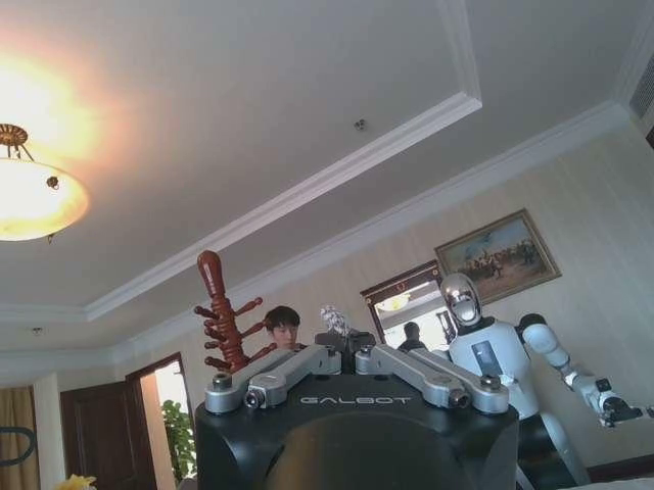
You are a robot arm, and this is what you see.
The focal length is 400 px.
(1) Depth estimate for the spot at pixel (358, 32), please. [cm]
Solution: Roughly 190.5 cm from the viewpoint.
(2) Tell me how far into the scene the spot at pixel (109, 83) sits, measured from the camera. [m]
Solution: Its depth is about 1.735 m.
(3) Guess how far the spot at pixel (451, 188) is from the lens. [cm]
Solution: Its depth is about 360.5 cm.
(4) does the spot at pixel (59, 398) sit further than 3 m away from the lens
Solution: Yep.
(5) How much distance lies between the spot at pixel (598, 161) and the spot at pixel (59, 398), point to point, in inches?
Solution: Best guess: 219.2 in.
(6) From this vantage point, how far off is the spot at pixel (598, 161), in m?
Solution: It's about 3.125 m away.
